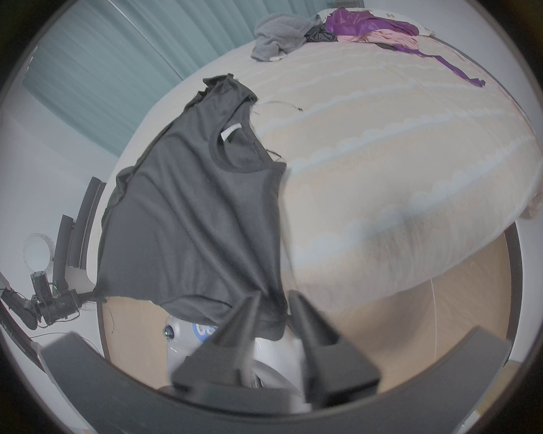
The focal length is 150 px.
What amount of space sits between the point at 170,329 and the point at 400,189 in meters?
0.553

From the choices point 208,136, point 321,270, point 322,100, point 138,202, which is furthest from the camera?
point 138,202

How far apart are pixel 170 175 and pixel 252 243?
198mm

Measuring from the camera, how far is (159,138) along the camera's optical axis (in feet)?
1.027

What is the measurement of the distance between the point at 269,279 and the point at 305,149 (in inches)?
4.78

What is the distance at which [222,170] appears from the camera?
0.155 metres

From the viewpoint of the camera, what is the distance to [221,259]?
0.108 metres

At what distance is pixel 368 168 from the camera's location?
10.8cm

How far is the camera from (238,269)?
103mm

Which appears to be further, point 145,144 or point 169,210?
point 145,144

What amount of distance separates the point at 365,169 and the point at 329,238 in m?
0.068

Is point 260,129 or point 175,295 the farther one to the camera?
point 260,129

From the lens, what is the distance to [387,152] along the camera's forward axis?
0.344 feet

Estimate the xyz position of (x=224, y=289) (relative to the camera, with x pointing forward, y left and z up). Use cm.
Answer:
(11.1, 3.9, -6.0)

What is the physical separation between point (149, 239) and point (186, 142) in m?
0.177

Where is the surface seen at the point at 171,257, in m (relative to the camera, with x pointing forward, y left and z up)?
(0.147, 0.117, -0.047)

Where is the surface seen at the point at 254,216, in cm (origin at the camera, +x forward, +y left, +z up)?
(11.1, 1.3, 0.1)

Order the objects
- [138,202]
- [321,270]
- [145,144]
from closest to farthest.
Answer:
[321,270]
[138,202]
[145,144]

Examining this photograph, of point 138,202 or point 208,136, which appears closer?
point 208,136

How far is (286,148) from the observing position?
144 millimetres

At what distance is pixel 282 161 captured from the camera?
5.52 inches

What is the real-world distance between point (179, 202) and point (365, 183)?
199 millimetres

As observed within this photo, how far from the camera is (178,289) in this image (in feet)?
0.435
